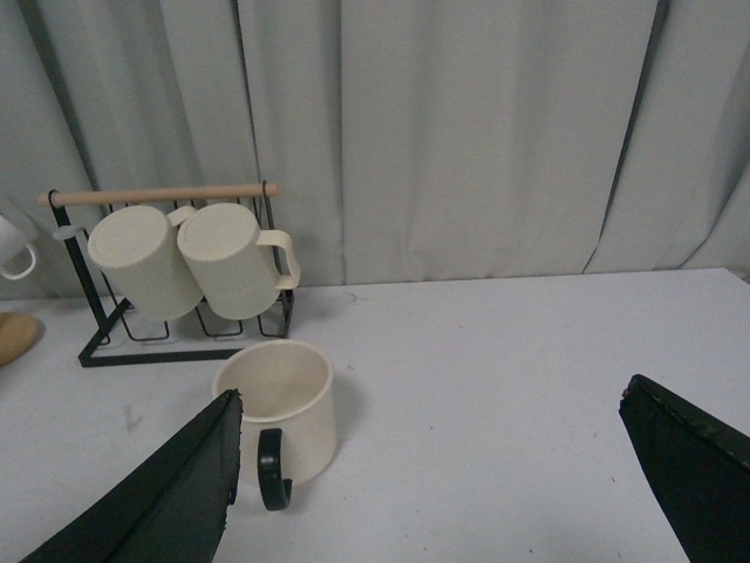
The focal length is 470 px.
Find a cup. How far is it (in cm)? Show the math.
Pixel: (283, 378)
Endpoints: (260, 344), (305, 480)
Size in the image = √((305 − 260)² + (480 − 344)²) = 143 px
Physical size ≈ 11.8 cm
Depth = focal length × physical size / size in the image = 470 × 11.8 / 143 = 38.8 cm
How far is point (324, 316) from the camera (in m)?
0.586
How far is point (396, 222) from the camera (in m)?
0.582
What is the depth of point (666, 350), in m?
0.512
